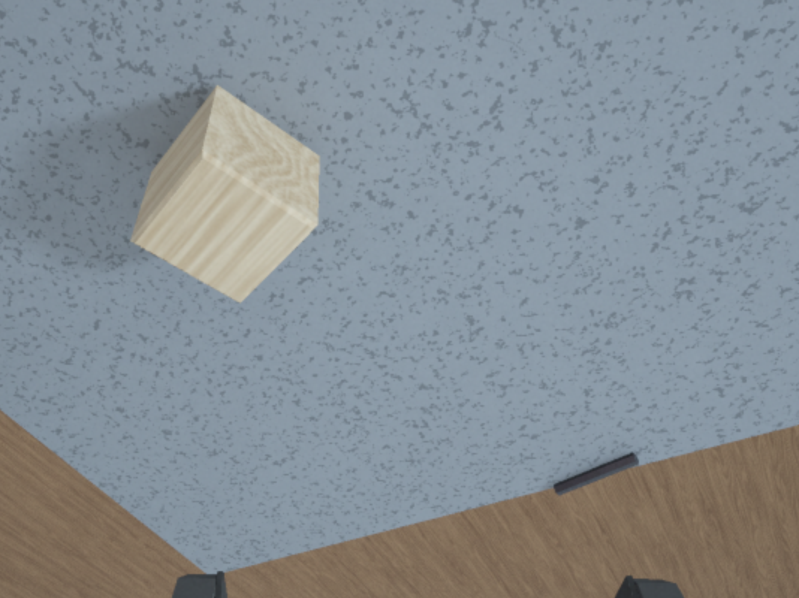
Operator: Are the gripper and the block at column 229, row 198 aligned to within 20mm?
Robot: No
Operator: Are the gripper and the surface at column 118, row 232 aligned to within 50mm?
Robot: No
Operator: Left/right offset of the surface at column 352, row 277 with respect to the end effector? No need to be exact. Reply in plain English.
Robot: The sideways correction needed to align the end effector with the surface at column 352, row 277 is 2mm left.
